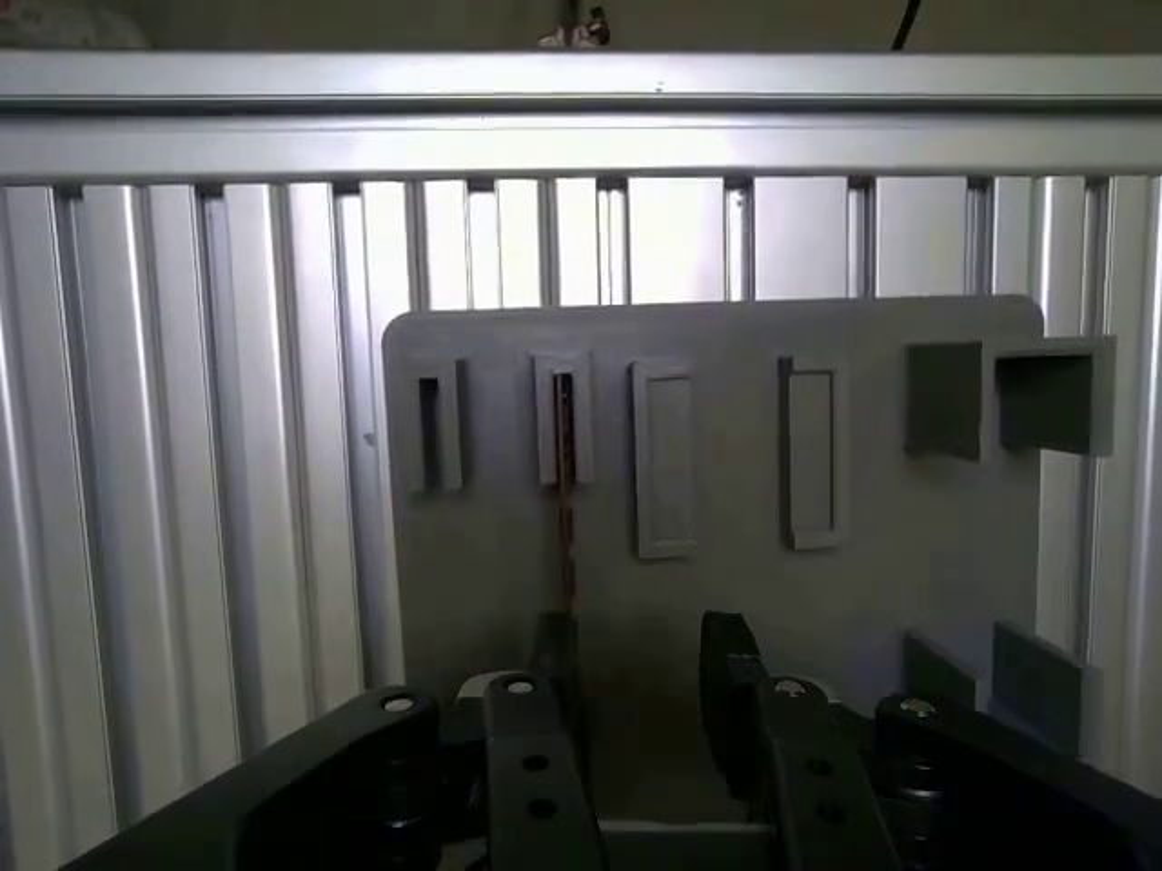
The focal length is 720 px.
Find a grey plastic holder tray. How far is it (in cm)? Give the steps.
Position in the image: (817, 470)
Edges: (400, 570), (1035, 549)
Size in the image = sqrt((1035 - 400)^2 + (570 - 549)^2) = 635 px
Actual size: about 20.5 cm
Distance from the camera = focal length * actual size / size in the image = 720 * 20.5 / 635 = 23.2 cm
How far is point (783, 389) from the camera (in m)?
0.218
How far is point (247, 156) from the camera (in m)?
0.210
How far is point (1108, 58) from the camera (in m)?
0.225
